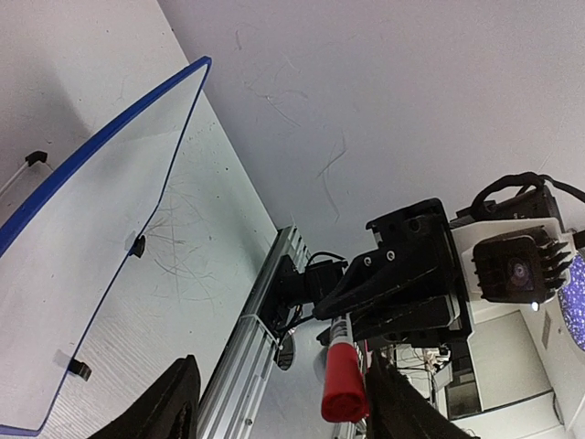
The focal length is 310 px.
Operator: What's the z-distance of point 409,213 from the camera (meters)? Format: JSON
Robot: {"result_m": 0.205}
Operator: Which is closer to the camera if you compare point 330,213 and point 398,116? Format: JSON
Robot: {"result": "point 398,116"}
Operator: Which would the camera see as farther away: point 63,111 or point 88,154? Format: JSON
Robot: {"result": "point 63,111"}
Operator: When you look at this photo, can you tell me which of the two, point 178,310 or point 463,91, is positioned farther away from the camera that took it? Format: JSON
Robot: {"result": "point 463,91"}
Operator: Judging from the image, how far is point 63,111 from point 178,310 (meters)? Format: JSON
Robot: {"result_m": 0.297}
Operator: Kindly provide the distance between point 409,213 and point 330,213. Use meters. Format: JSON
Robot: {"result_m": 0.521}
